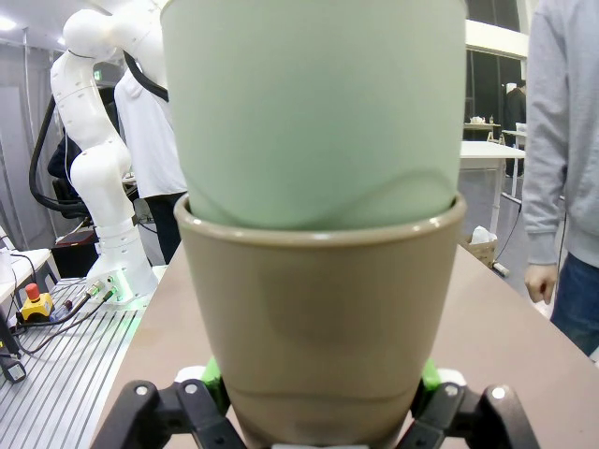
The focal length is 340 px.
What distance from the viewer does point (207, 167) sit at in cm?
7.7

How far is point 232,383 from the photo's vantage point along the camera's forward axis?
93 mm

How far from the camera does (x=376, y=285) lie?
0.221ft

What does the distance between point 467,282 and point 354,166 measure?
0.449 metres

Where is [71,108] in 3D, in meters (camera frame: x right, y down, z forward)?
(-0.500, -0.289, 0.629)

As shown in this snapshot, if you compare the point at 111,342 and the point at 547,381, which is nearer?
the point at 547,381

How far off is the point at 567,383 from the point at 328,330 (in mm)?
325

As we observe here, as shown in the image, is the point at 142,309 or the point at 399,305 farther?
the point at 142,309

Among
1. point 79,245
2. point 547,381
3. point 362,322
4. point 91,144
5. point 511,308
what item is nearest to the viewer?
point 362,322

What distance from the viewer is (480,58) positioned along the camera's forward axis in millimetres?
4340

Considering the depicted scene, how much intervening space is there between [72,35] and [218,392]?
78.9 centimetres

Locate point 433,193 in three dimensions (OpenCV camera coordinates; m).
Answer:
(0.031, -0.009, 0.069)

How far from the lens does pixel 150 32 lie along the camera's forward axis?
62.4 cm

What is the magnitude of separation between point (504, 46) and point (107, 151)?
605.9cm

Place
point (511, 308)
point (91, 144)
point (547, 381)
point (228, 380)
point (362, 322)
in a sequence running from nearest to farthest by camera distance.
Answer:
point (362, 322) < point (228, 380) < point (547, 381) < point (511, 308) < point (91, 144)

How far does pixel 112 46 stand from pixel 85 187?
335 millimetres

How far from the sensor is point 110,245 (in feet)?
2.630

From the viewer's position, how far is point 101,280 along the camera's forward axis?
811mm

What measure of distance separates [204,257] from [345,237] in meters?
0.032

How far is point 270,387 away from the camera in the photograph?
0.084m

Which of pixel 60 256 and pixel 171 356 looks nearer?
pixel 171 356

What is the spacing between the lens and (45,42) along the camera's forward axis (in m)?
2.684

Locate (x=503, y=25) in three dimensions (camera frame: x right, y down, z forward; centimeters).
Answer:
(351.4, -346.9, 409.8)
